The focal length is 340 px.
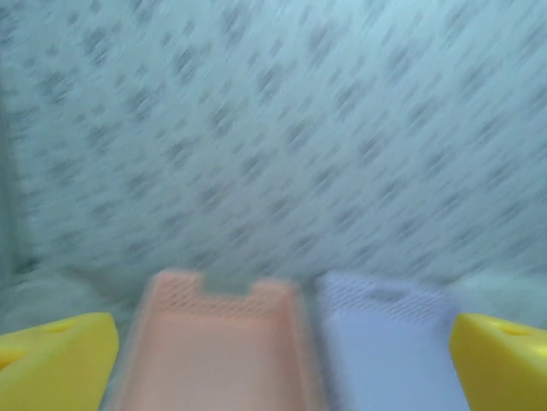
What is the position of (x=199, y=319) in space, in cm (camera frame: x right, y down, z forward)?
(-12.1, 17.6, 52.0)

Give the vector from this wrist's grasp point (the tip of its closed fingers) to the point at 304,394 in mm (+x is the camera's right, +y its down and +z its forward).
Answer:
(30, 185, 296)

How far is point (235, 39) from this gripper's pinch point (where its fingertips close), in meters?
0.438

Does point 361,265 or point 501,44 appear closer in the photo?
point 501,44

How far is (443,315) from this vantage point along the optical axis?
23.70 inches

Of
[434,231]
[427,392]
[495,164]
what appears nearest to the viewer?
[427,392]

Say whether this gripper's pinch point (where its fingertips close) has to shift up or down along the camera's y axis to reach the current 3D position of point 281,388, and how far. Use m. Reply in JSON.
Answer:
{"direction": "down", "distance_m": 0.211}

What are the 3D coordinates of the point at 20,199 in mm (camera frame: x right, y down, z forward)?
(-412, -11, 531)

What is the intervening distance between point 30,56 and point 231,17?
27.1 centimetres

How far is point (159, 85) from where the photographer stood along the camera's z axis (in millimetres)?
465

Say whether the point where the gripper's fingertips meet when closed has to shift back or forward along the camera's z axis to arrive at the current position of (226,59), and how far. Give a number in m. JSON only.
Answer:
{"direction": "forward", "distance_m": 0.362}

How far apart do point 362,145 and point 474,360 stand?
0.468m

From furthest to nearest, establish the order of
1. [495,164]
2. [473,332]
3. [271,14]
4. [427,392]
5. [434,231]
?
1. [434,231]
2. [495,164]
3. [427,392]
4. [271,14]
5. [473,332]

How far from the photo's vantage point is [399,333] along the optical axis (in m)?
0.589

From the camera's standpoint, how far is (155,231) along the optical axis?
1.894 ft

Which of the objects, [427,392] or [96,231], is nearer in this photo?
[427,392]

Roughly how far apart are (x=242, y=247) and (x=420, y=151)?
0.340 meters

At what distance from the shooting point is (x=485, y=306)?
63.9cm

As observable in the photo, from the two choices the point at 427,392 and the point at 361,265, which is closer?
the point at 427,392

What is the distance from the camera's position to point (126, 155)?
51.0 cm

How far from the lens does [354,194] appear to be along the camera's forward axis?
565 mm

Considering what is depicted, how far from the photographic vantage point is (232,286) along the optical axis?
0.511m

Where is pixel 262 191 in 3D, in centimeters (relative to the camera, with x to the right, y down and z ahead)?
(-2.4, -2.4, 55.2)

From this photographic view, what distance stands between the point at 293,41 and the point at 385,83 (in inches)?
5.73

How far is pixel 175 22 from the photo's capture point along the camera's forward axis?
43.0 cm

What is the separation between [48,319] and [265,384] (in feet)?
1.054

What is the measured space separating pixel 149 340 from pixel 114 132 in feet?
0.993
